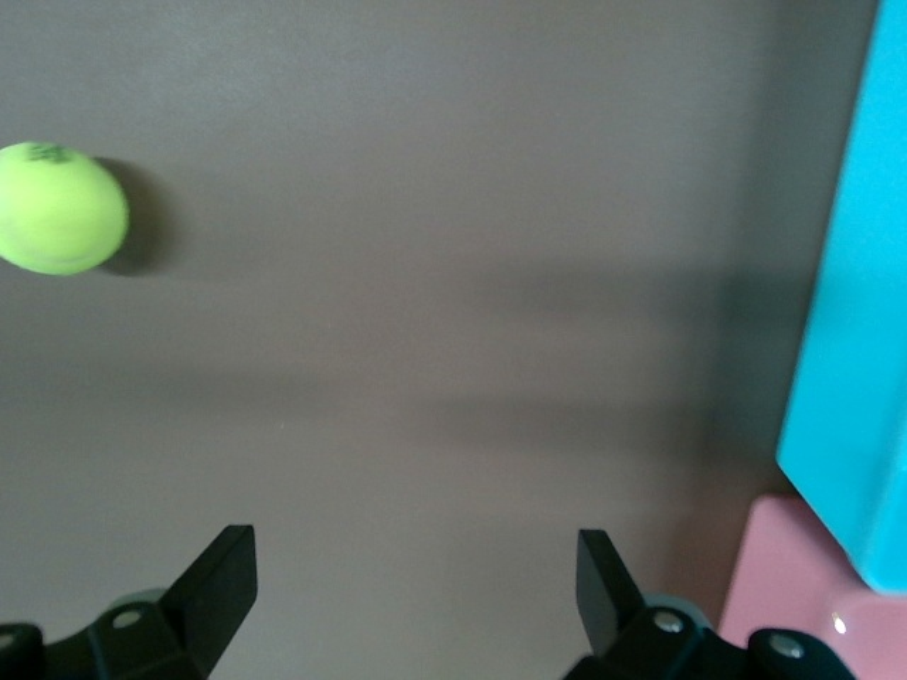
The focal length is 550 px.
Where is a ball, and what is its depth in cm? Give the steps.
Position in the image: (64, 211)
Opposite edges: (64, 146), (64, 274)
Apparent span = 274 - 146 = 128 px
Actual span ≈ 6.6 cm
Distance = focal length · actual span / apparent span = 550 · 6.6 / 128 = 28.4 cm
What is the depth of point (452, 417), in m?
0.356
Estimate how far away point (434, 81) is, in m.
0.296
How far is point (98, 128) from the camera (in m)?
0.303
